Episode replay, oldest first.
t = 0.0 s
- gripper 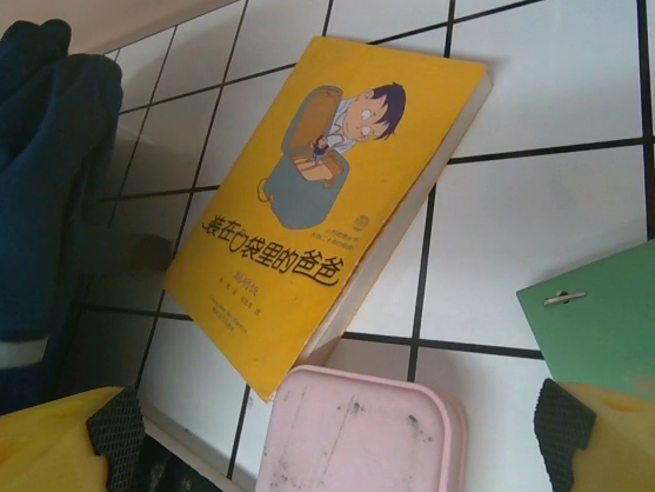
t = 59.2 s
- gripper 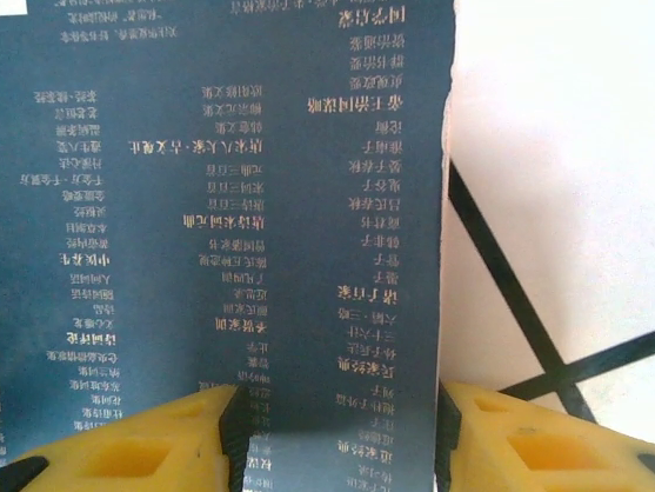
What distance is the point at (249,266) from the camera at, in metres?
0.086 metres
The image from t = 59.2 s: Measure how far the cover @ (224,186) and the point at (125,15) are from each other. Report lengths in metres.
0.035 metres
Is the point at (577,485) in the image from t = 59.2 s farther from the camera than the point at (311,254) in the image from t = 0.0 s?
no
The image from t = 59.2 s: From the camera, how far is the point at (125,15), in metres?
0.082 metres
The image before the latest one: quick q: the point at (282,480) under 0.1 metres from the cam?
no
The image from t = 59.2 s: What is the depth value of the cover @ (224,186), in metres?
0.084 metres
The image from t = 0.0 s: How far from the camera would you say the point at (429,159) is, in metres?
0.243 metres
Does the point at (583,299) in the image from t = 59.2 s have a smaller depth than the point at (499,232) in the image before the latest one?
yes
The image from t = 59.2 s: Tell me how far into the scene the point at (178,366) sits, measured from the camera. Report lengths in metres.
0.092 metres
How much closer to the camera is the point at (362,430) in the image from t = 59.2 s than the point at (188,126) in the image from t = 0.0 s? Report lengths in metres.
0.315 metres
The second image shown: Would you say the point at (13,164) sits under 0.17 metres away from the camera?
yes
